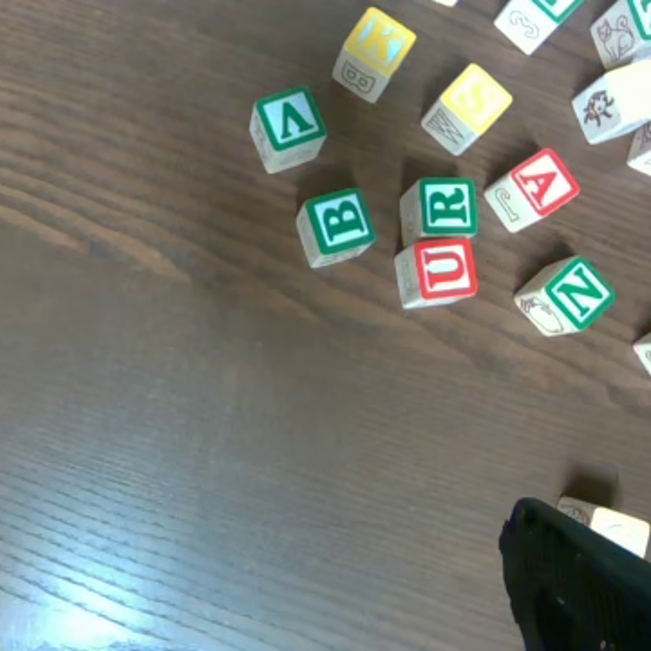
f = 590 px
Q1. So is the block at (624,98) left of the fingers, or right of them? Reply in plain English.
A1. To center on the block at (624,98), the arm must translate right.

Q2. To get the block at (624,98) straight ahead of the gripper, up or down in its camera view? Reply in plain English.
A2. To be aimed dead at the block at (624,98), I should move in my camera view up.

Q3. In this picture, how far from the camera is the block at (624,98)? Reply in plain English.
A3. Relative to the camera, the block at (624,98) sits at a depth of 31 cm.

